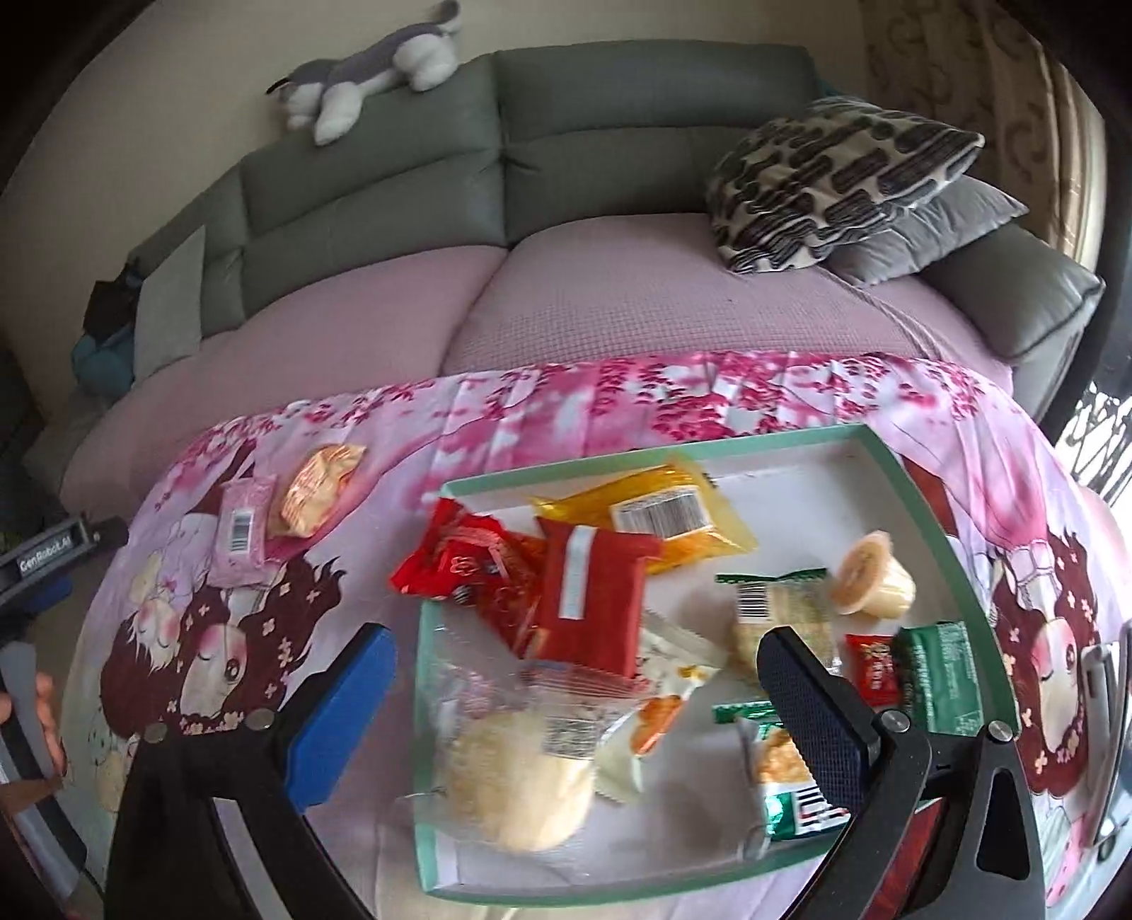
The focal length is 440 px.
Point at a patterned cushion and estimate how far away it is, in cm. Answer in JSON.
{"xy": [828, 177], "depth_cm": 34.7}
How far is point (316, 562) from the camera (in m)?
0.275
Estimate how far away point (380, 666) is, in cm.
9.7
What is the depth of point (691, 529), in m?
0.205
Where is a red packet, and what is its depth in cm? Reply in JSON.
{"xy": [594, 602], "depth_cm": 16.8}
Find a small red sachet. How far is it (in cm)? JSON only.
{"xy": [874, 666], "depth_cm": 16.4}
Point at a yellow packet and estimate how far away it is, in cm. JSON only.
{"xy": [651, 516], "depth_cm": 20.6}
